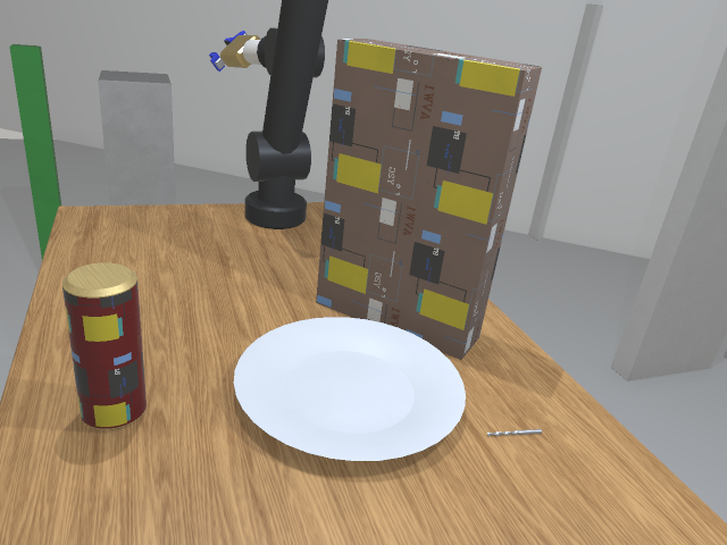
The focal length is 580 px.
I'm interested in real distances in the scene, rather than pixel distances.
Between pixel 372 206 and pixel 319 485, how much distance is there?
0.30m

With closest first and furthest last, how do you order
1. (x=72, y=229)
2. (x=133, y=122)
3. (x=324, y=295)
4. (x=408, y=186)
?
(x=408, y=186) < (x=324, y=295) < (x=72, y=229) < (x=133, y=122)

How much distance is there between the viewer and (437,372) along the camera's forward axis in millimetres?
585

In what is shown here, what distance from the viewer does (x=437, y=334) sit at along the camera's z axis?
638 millimetres

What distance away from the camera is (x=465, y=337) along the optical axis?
0.62 meters

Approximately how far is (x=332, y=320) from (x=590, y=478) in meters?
0.30

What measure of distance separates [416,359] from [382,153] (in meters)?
0.22

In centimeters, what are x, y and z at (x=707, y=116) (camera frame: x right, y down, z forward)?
(115.2, -52.3, 193.4)

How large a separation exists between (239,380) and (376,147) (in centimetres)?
27.1

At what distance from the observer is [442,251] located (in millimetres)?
600

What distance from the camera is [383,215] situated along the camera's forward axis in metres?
0.62

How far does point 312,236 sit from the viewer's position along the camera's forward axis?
0.90 meters

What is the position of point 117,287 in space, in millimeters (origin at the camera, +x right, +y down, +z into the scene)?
(-184, 12, 433)

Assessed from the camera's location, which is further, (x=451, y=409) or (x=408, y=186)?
(x=408, y=186)

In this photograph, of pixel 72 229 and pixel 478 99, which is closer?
pixel 478 99

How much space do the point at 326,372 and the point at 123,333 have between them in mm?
207

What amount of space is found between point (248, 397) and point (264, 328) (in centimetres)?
14.2

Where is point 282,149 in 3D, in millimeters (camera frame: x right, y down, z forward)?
(-121, -184, 862)

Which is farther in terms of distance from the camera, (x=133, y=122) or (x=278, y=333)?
(x=133, y=122)

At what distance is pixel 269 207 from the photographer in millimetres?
895

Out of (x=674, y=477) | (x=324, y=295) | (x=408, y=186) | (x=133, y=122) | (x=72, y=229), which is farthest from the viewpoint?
(x=133, y=122)

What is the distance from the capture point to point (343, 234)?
2.153 ft

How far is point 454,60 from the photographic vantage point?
0.53 meters
